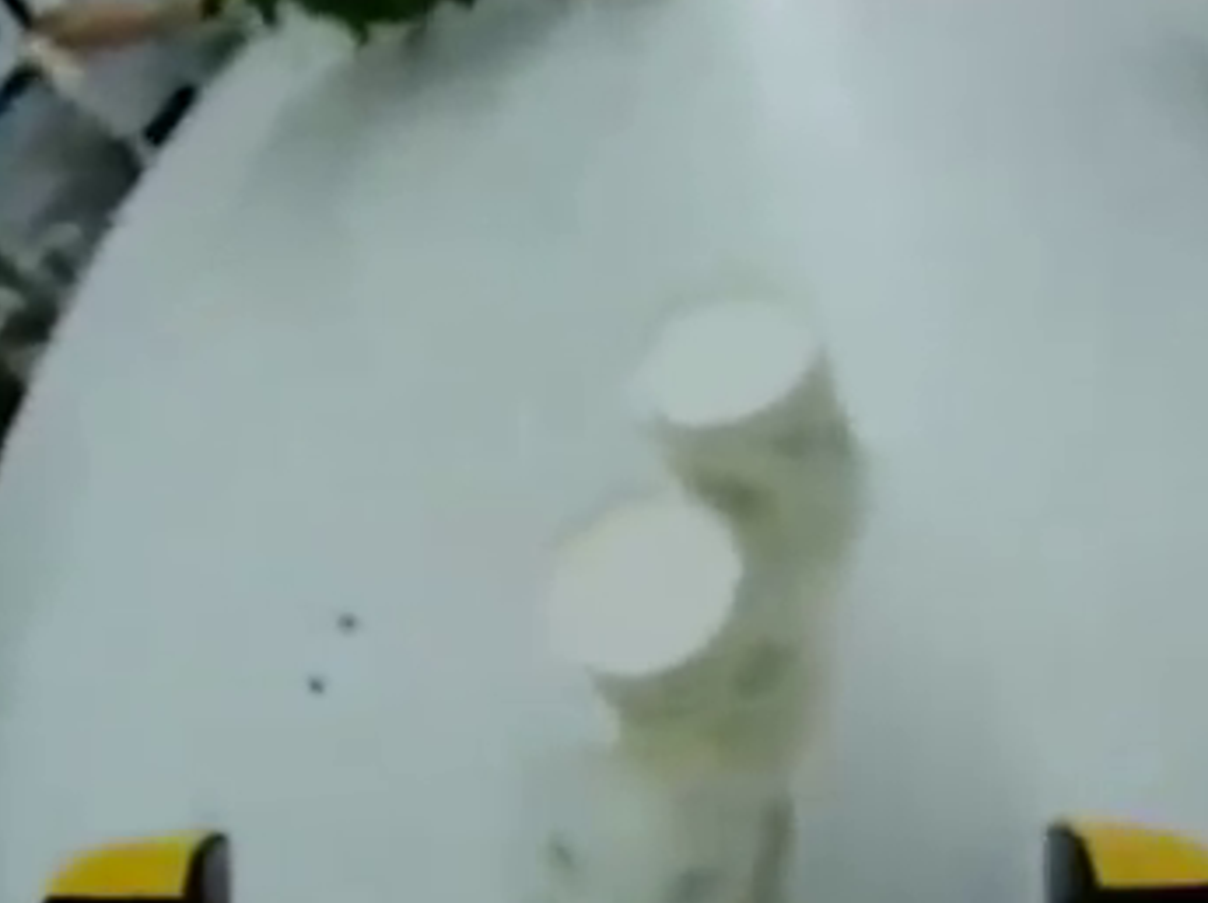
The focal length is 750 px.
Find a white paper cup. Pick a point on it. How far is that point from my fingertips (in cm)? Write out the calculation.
Where the fingertips would meet: pixel (601, 808), depth ≈ 12.4 cm
White paper cup: pixel (733, 386), depth ≈ 19.4 cm
Ahead = object depth − fingertip depth = 19.4 − 12.4 = 7.0 cm
Right of the fingertips ≈ 3.3 cm
Down from the fingertips ≈ -8.6 cm
Total distance = √(ahead² + right² + down²) = √(7.0² + 3.3² + (-8.6)²) = 11.6 cm
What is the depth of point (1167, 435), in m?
0.216
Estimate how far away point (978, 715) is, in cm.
20.8
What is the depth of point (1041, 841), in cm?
18.3
